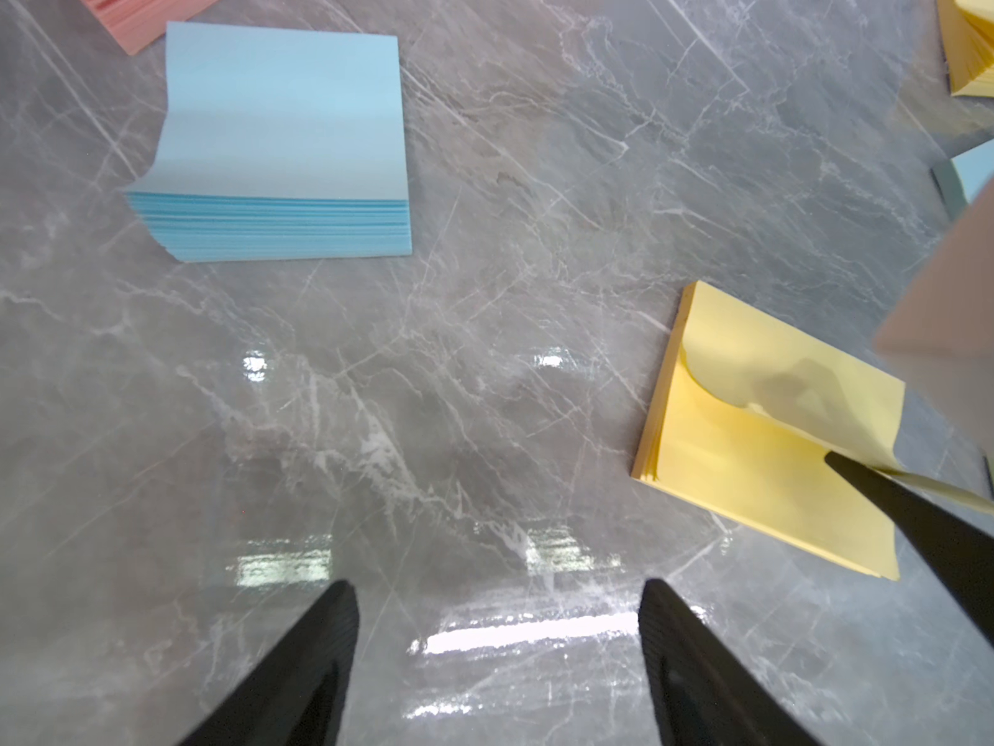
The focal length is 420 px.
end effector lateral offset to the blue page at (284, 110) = 2.9 in to the left
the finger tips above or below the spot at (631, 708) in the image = above
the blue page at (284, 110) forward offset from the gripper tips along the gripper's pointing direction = 4.1 in
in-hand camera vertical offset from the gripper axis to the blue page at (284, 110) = 3.8 in up
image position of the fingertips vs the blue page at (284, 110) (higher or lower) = lower
